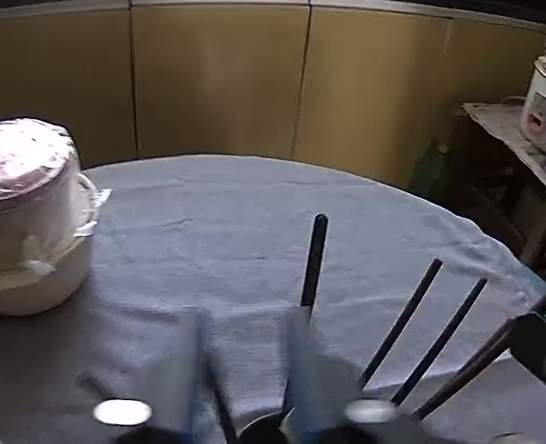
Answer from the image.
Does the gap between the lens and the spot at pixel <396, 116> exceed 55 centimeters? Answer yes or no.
Yes.
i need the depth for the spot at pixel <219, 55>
107.8 centimeters.
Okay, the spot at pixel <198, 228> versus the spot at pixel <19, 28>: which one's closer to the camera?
The spot at pixel <198, 228>.
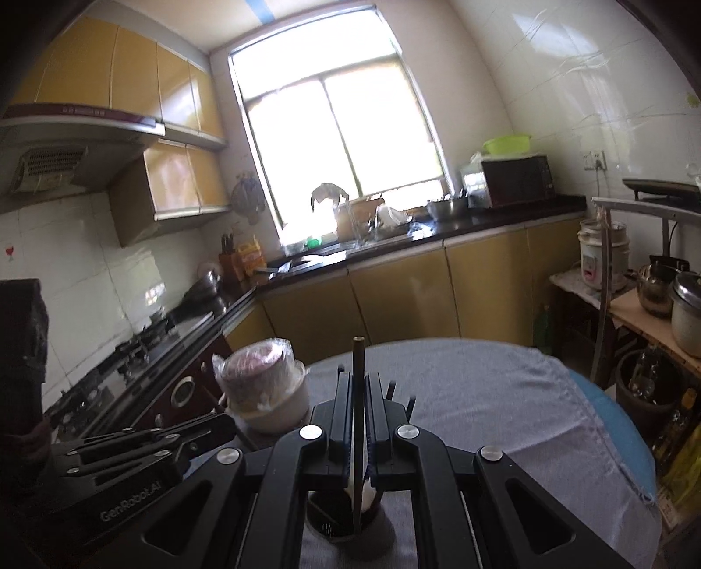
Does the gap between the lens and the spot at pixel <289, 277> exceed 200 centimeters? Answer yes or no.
No.
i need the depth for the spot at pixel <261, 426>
46.3 centimeters.
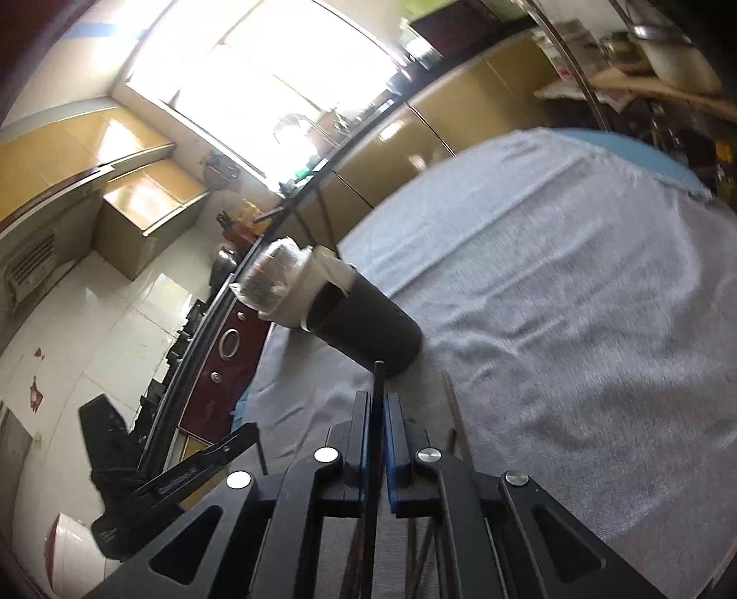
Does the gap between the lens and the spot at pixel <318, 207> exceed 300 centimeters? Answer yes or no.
No.
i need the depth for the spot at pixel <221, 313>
75.9 centimeters.
